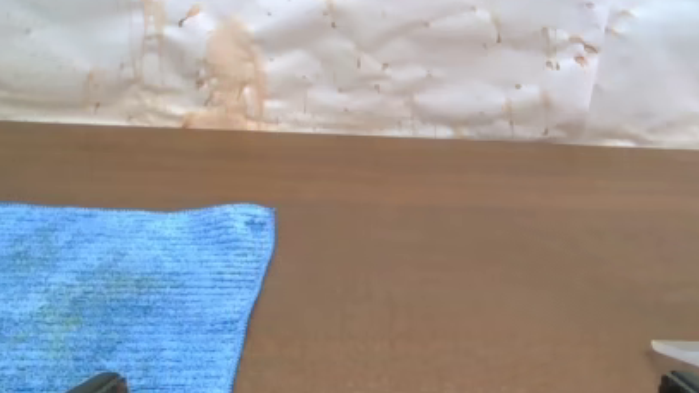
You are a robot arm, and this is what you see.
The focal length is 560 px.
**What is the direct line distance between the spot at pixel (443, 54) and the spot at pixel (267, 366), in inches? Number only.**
15.4

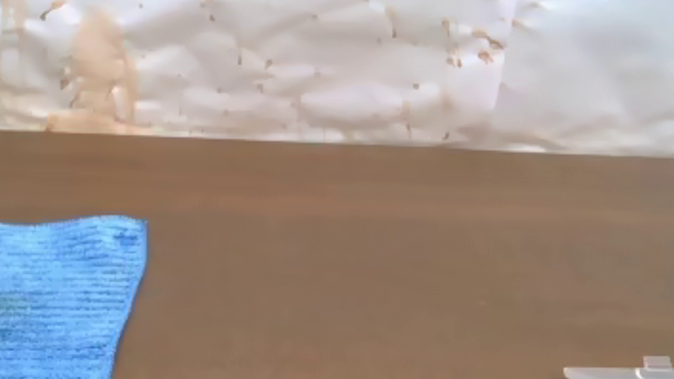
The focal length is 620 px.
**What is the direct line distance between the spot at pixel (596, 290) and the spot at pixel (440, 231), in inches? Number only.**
4.6

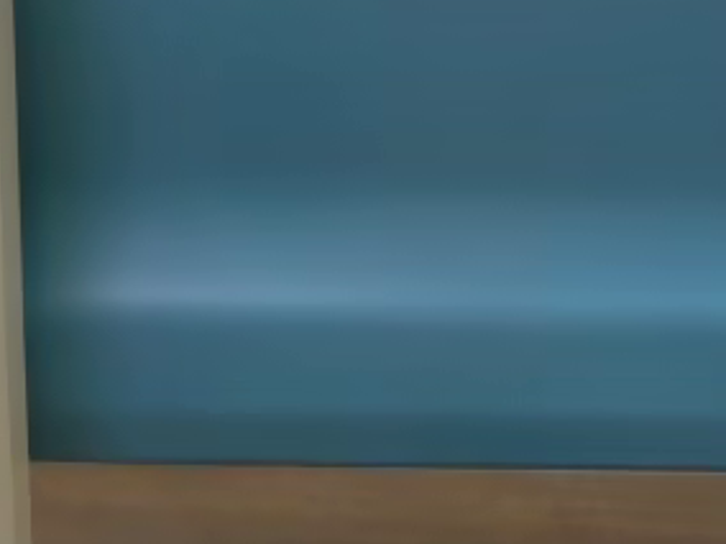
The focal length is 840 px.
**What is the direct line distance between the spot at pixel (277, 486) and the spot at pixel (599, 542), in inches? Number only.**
6.2

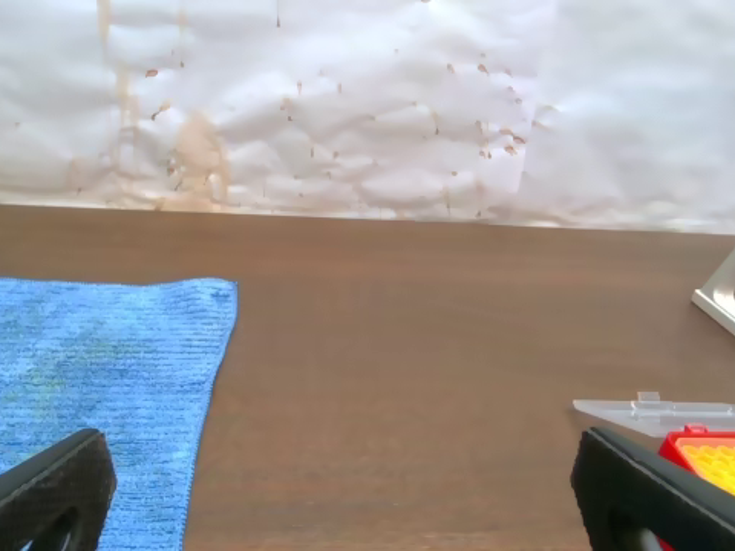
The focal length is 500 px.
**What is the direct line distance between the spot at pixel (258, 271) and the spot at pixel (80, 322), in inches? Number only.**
6.6

